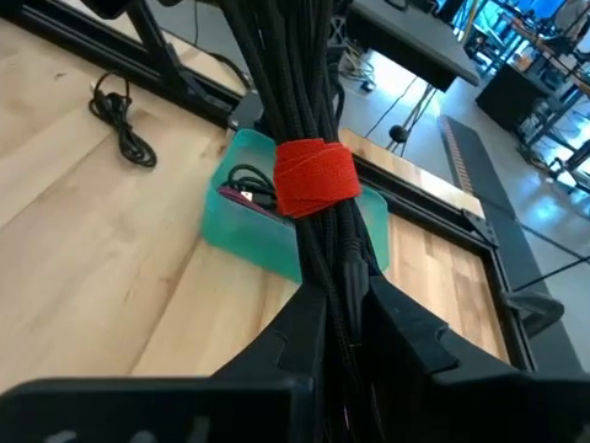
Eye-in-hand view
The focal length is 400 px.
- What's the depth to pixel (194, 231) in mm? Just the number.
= 394
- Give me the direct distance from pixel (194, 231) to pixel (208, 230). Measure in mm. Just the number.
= 20
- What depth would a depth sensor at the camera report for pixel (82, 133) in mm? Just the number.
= 420
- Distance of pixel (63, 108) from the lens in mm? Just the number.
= 433
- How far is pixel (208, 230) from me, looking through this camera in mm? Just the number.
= 382
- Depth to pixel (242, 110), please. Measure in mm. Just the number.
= 542
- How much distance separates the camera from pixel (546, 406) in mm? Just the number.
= 36
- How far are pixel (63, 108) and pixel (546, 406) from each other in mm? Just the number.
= 501
